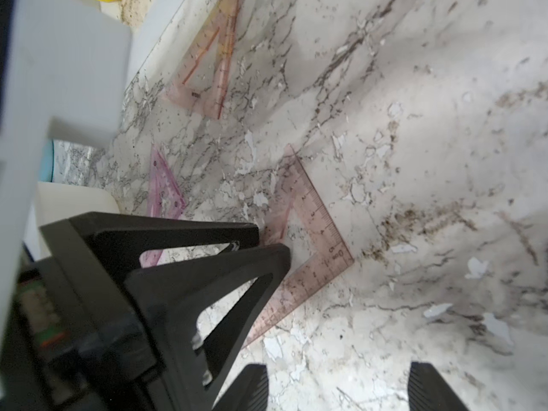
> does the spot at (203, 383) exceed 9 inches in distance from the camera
no
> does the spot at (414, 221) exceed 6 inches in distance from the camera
no
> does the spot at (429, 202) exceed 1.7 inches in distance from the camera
yes
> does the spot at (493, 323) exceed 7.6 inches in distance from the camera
no
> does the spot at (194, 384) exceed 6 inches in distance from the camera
no
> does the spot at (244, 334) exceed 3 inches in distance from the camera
yes
